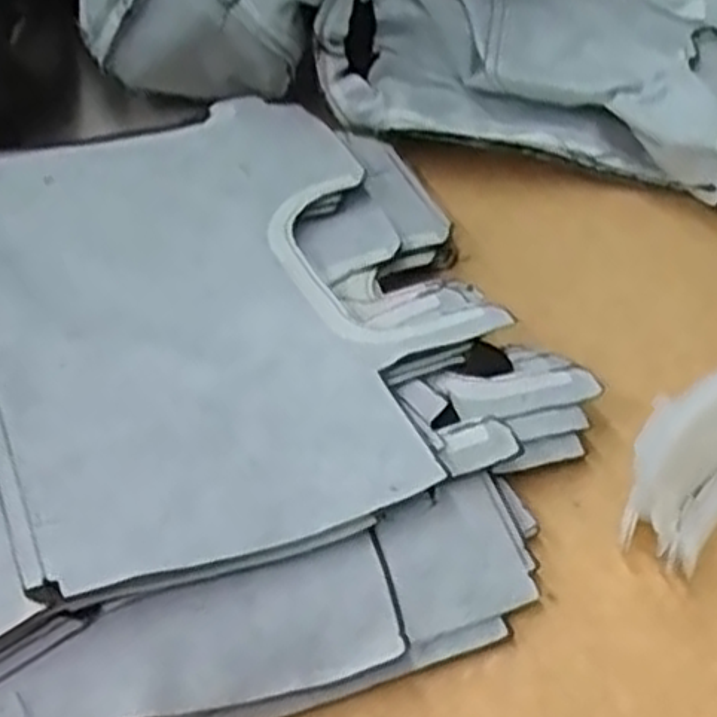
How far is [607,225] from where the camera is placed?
1.620 ft

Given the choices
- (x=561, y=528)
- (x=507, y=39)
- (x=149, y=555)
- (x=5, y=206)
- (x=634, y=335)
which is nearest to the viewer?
(x=149, y=555)

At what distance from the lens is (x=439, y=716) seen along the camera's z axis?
0.29m

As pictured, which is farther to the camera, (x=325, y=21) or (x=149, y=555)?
(x=325, y=21)

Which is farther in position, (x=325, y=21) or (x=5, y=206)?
(x=325, y=21)

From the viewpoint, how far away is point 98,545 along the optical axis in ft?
1.02

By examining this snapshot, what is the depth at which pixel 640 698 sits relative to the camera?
0.29 metres

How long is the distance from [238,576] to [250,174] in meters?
0.24

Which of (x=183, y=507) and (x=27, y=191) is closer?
(x=183, y=507)

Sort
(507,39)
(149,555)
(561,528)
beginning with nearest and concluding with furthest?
(149,555)
(561,528)
(507,39)

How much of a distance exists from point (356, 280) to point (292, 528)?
0.15m

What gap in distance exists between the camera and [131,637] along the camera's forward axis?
302mm

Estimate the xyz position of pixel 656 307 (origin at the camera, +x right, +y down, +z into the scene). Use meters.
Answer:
(0.131, -0.023, 0.437)

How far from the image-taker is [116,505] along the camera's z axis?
1.072 feet

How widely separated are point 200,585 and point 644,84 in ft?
1.08

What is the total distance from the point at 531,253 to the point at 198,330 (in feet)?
0.59

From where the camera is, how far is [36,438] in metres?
0.35

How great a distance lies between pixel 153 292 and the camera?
1.343ft

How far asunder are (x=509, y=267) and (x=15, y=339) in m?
0.22

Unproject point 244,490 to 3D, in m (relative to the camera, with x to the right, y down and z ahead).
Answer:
(-0.037, 0.043, 0.330)

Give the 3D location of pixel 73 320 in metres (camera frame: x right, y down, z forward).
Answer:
(-0.113, -0.015, 0.407)

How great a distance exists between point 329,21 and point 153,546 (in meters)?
0.33

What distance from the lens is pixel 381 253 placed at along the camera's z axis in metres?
0.45
